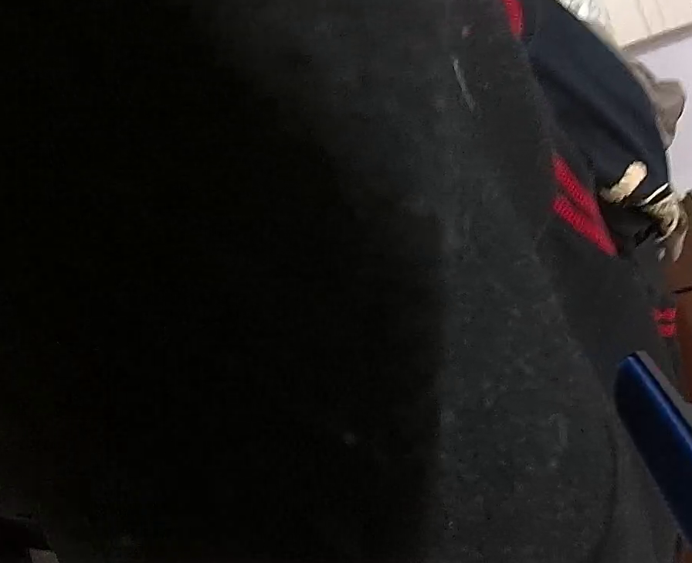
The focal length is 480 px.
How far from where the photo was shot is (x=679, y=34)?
4.249 ft

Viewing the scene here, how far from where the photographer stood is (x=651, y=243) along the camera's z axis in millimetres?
680

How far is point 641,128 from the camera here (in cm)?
55.5

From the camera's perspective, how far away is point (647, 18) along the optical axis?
1.297m

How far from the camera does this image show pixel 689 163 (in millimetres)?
1697

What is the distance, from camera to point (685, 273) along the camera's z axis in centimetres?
109.2

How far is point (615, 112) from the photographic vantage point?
54.5 cm

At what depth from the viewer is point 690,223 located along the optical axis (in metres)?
1.167

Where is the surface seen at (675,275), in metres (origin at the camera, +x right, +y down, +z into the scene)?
(0.920, 0.003, 1.113)

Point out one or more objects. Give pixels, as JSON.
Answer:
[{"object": "large garment", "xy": [209, 216]}]
